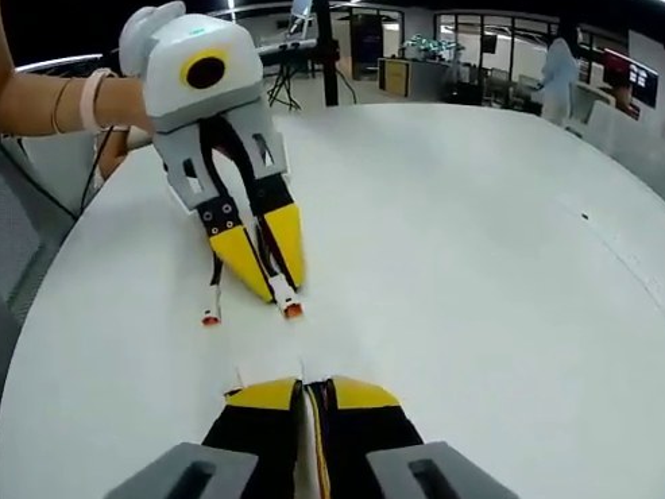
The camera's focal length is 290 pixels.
Along the camera's viewing axis, the connector at pixel column 293, row 310 is 6.2 inches out.
From the look of it, the surface at column 475, row 45 is 149.0 inches from the camera.
Seen from the camera, the surface at column 398, row 225 lies further off than the surface at column 149, row 333 by about 3.1 inches.
The surface at column 470, row 316 sits 6.0 inches from the camera.
Of the surface at column 155, row 339 and the surface at column 220, row 34, the one with the larger depth is the surface at column 155, row 339.
From the look of it, the surface at column 521, row 343 is 5.2 inches from the camera.
